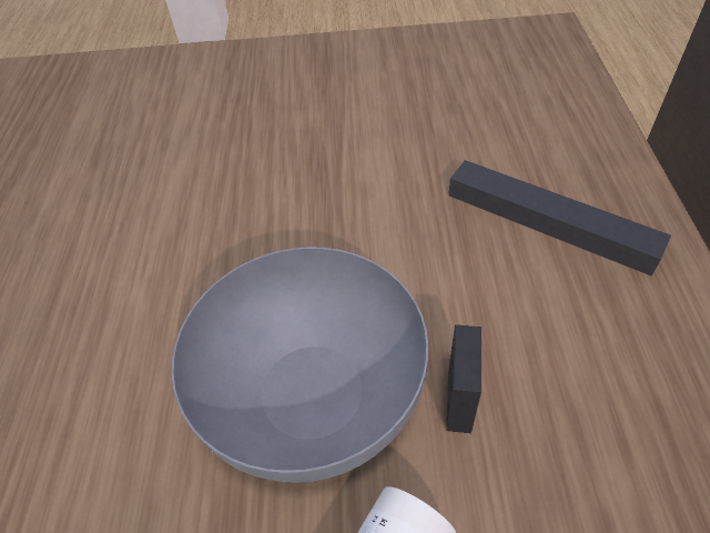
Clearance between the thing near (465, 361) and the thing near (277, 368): 1.6 centimetres
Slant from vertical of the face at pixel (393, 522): 73°
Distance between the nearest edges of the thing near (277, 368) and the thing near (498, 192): 15.3 centimetres
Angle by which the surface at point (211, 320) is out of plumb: 15°
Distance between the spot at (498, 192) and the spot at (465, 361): 20.4 centimetres
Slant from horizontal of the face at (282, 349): 30°
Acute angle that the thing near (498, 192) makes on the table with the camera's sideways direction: 34°
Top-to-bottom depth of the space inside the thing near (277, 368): 6.5 centimetres
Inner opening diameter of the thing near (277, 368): 16.3 centimetres
